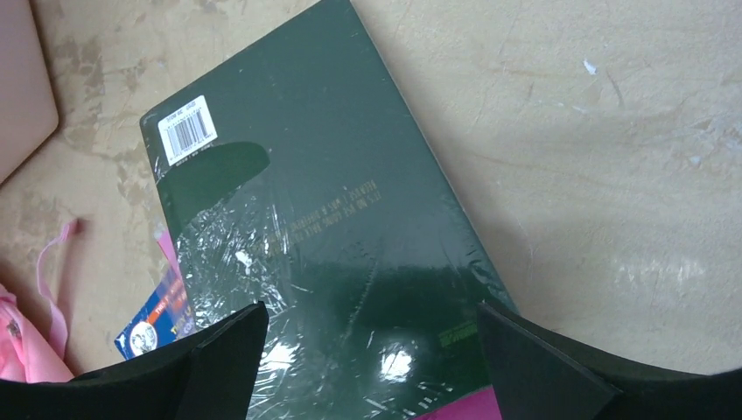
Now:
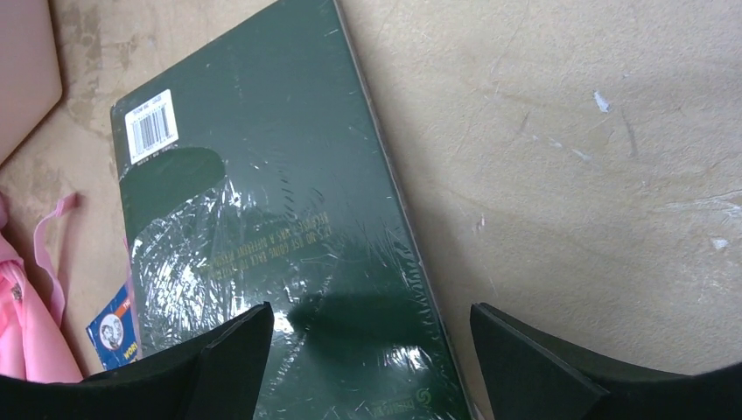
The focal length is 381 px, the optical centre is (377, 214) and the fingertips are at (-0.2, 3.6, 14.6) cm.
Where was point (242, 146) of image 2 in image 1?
[284, 135]
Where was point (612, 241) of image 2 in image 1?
[615, 173]
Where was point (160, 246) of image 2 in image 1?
[208, 235]
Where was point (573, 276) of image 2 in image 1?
[588, 206]
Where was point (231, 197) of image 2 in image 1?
[278, 180]
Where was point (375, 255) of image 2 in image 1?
[424, 211]
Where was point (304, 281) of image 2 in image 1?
[359, 243]
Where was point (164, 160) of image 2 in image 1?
[205, 157]
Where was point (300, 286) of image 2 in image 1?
[357, 248]
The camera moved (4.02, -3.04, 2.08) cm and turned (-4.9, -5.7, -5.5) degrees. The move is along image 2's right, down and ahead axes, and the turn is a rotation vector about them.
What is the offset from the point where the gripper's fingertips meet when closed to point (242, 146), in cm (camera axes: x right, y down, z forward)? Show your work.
In image 1: (284, 135)
Lens distortion: small
Without the rotation = (284, 135) rotated by (4.9, 5.7, 5.5) degrees = (331, 95)
Disparity in x = 331 - 242 = 89 px
Pixels from centre = 331 - 377 = -46 px
Depth = (focal length * move right - pixels from centre * move ahead) / disparity = (381 * 4.02 - (-46) * 2.08) / 89 = (1531.62 - (-95.68)) / 89 = 1627.3 / 89 = 18.3 cm
Right of the camera = (x - centre x) * depth / focal length = (242 - 377) * 18.3 / 381 = -6.5 cm
Down from the camera = (y - centre y) * depth / focal length = (146 - 214) * 18.3 / 381 = -3.3 cm
From the fingertips = (right, down, depth) - fingertips = (-6.5, -3.3, 18.3) - (-0.2, 3.6, 14.6) = (-6.3, -6.9, 3.7) cm
Would closing now pinch that exact spot? no
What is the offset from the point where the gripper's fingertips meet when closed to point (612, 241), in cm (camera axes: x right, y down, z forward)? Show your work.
In image 1: (615, 173)
Lens distortion: small
Without the rotation = (615, 173) rotated by (4.9, 5.7, 5.5) degrees = (679, 162)
Disparity in y = 162 - 241 = -79 px
Pixels from centre = 162 - 214 = -52 px
Depth = (focal length * move down - pixels from centre * move ahead) / disparity = (381 * (-3.04) - (-52) * 2.08) / (-79) = (-1158.24 - (-108.16)) / (-79) = -1050.08 / (-79) = 13.3 cm
Right of the camera = (x - centre x) * depth / focal length = (612 - 377) * 13.3 / 381 = 8.2 cm
Down from the camera = (y - centre y) * depth / focal length = (241 - 214) * 13.3 / 381 = 0.9 cm
From the fingertips = (right, down, depth) - fingertips = (8.2, 0.9, 13.3) - (-0.2, 3.6, 14.6) = (8.4, -2.7, -1.3) cm
Would closing now pinch that exact spot? no
